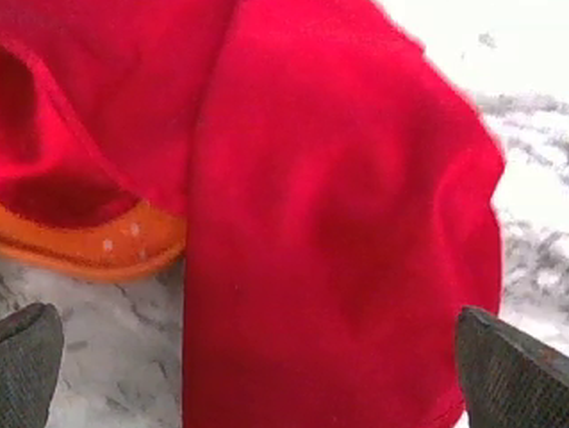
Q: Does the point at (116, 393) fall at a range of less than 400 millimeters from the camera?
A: yes
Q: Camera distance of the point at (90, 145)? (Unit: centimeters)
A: 24.5 centimeters
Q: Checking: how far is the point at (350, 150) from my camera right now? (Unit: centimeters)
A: 24.1 centimeters
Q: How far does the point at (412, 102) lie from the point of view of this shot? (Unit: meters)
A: 0.243 meters
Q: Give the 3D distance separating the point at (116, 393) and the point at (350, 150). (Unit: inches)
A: 4.5 inches
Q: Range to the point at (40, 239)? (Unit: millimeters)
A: 254 millimeters
